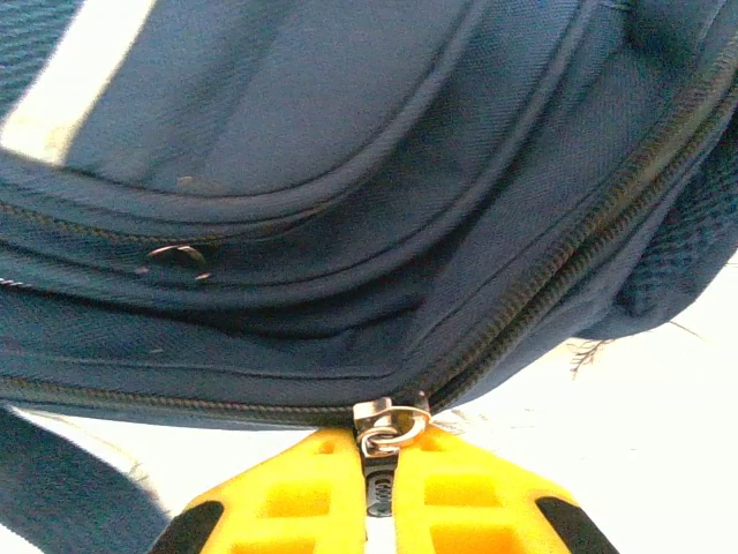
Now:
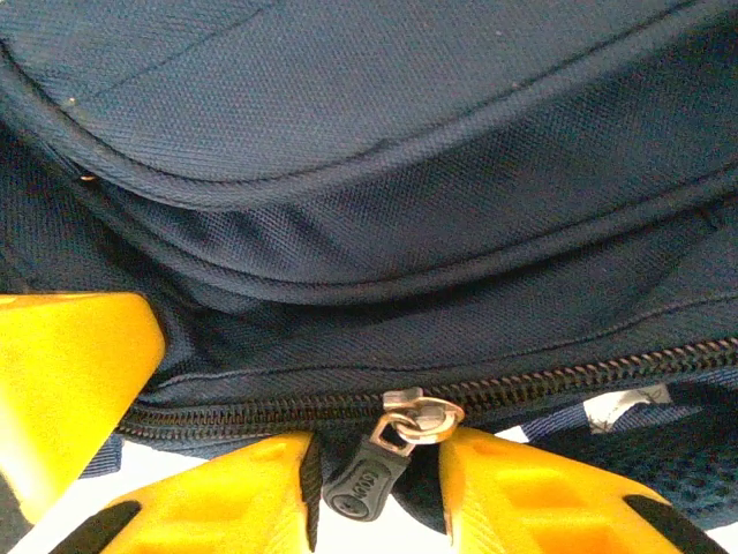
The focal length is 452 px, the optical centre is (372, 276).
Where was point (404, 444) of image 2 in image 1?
moved
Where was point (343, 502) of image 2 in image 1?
moved
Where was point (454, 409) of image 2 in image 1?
moved
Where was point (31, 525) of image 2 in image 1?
moved
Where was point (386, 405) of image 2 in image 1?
moved
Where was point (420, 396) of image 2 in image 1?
moved
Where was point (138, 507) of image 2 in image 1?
on the gripper
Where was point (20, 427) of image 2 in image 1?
out of view
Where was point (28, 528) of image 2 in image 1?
out of view
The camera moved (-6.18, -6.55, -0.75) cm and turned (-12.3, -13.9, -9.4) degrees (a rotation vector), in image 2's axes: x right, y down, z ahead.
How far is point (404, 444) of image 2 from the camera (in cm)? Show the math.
Match in image 1: it moved, so can't triangulate
Depth by eye ≈ 8.4 cm
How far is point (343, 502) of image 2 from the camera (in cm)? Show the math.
Match in image 1: it moved, so can't triangulate
Depth by eye ≈ 8.6 cm
